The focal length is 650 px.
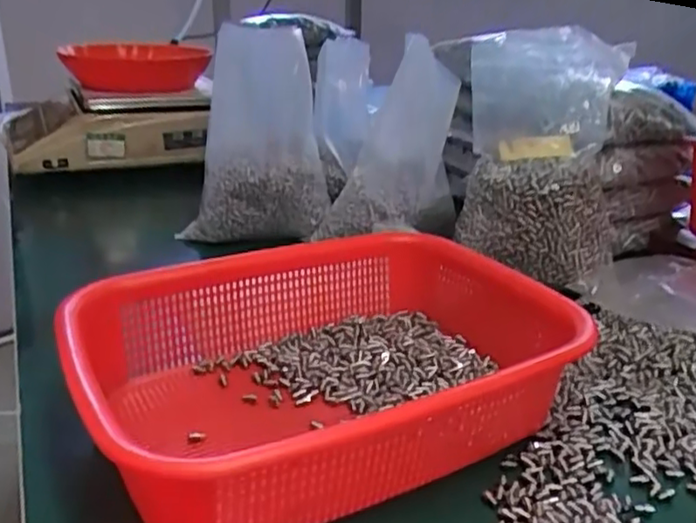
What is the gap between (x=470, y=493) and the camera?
34.9 centimetres

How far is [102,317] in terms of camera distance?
1.340 ft

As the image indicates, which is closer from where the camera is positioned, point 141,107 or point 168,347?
point 168,347

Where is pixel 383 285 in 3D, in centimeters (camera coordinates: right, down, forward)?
(2.9, 1.9, 51.6)

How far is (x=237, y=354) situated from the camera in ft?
1.510

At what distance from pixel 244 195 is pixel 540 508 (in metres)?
0.443

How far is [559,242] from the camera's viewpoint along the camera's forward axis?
1.800 feet

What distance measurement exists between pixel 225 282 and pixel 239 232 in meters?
0.242

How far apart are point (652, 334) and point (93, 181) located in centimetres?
74.3

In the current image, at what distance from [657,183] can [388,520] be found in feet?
1.608

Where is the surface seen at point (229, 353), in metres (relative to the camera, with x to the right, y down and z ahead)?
(-0.086, 0.067, 0.467)

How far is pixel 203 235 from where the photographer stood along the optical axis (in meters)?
0.694

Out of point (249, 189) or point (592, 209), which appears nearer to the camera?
point (592, 209)

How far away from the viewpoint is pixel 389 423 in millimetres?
289

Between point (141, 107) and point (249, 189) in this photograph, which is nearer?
point (249, 189)

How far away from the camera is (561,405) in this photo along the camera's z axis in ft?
1.380

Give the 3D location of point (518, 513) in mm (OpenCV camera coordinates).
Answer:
(88, 129, 332)

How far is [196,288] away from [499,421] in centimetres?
21.9

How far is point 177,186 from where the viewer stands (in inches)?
38.13

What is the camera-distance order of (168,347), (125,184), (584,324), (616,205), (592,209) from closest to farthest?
1. (584,324)
2. (168,347)
3. (592,209)
4. (616,205)
5. (125,184)

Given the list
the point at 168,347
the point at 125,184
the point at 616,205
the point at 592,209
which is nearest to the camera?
the point at 168,347

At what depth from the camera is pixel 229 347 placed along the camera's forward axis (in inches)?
18.55

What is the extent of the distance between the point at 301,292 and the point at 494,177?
0.202 metres
